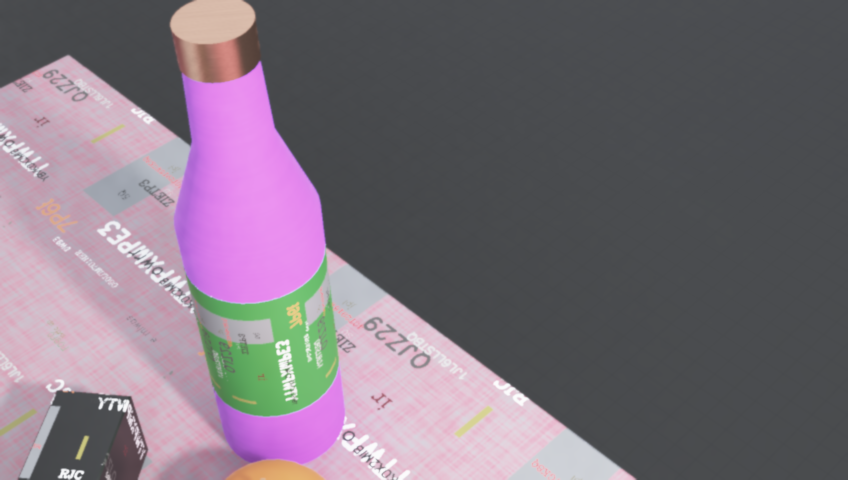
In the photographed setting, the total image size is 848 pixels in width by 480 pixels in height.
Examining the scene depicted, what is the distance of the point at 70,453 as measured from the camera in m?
0.52

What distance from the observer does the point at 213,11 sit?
0.43 meters

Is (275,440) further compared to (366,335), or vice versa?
(366,335)

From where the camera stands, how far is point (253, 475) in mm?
494

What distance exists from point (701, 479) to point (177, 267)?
993 millimetres

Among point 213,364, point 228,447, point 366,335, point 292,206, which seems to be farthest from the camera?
point 366,335

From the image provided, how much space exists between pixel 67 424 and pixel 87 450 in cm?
1.9

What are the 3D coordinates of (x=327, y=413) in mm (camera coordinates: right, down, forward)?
(-45, 81, 554)

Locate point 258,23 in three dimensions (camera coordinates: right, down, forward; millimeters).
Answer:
(-311, -407, 2235)

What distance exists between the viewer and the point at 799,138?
195.0 centimetres

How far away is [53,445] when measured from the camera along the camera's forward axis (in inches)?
20.60

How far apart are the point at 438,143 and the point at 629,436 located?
0.65 meters

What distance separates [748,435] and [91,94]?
1041mm

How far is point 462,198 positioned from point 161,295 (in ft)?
4.08

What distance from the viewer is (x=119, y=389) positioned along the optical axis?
23.61 inches

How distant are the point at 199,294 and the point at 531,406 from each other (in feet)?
0.60

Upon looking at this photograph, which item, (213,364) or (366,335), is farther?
(366,335)

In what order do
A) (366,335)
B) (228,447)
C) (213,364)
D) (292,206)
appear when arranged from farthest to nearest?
1. (366,335)
2. (228,447)
3. (213,364)
4. (292,206)

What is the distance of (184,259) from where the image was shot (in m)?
0.48

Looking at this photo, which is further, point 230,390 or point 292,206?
point 230,390

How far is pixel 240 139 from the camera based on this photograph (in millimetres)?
443

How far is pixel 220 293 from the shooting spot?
481mm

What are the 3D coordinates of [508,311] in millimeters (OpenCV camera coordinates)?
(120, 102, 1693)
